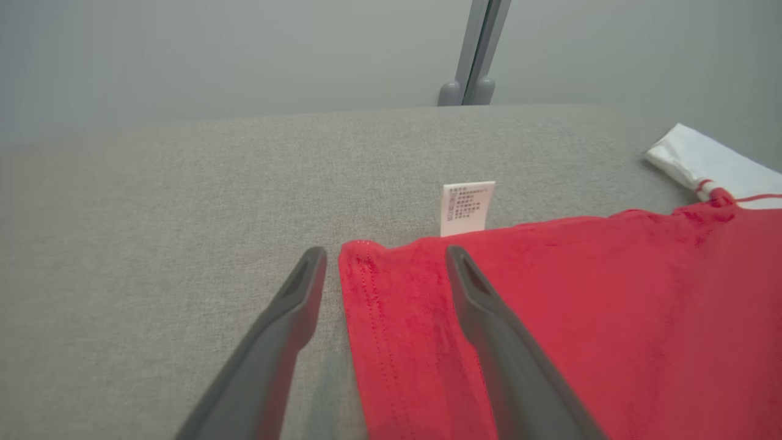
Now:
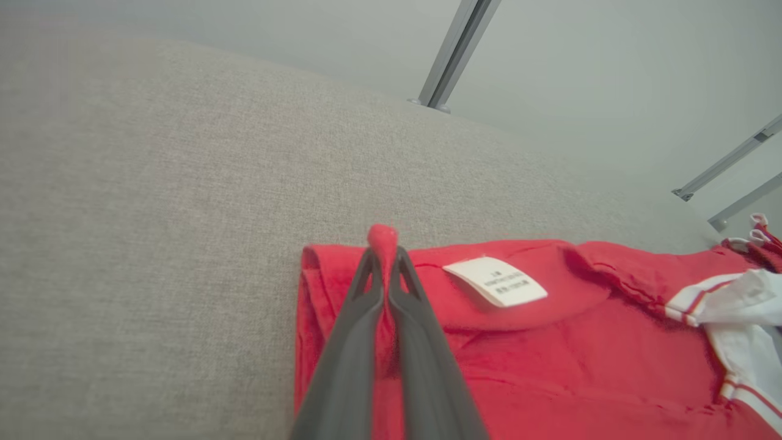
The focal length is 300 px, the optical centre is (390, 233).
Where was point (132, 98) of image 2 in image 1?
[163, 234]
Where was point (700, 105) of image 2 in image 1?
out of view
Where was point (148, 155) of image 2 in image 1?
[188, 309]
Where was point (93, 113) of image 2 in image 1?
[130, 269]
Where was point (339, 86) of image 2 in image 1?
[365, 128]
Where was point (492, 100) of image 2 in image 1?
[538, 57]
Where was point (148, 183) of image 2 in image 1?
[195, 349]
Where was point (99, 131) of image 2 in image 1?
[139, 292]
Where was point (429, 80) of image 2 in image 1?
[461, 58]
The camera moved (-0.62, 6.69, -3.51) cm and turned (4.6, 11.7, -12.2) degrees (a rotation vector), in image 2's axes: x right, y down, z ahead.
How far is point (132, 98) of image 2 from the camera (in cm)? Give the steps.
Match in image 1: (163, 234)
Lens distortion: too large to triangulate
Depth ≈ 18.4 cm
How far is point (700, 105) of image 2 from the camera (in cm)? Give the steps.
Match in image 1: out of view, so can't triangulate
Depth ≈ 74.2 cm
